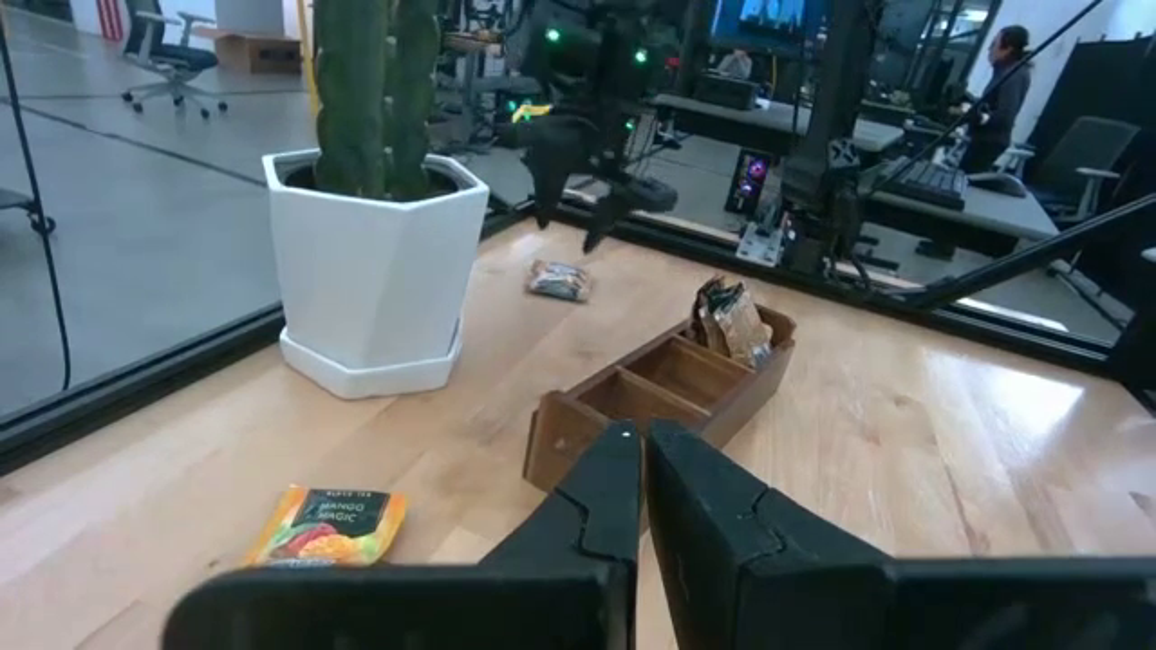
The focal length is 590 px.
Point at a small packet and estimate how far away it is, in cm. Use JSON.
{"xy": [559, 280], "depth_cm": 61.7}
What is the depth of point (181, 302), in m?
1.874
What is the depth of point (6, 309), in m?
1.678
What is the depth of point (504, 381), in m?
0.441
